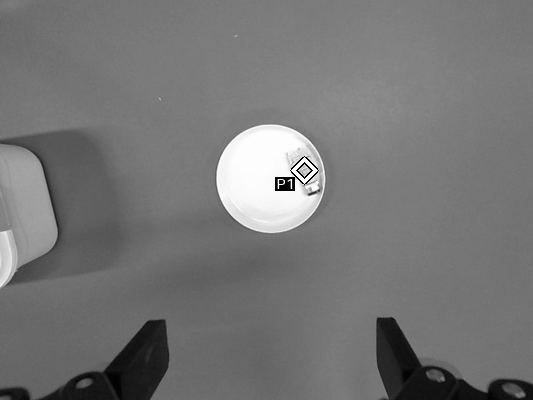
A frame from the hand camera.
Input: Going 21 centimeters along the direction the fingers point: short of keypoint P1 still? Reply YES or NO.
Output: YES
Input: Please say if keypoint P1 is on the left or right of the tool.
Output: Right
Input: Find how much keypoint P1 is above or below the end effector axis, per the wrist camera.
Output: Up 5.3 centimeters
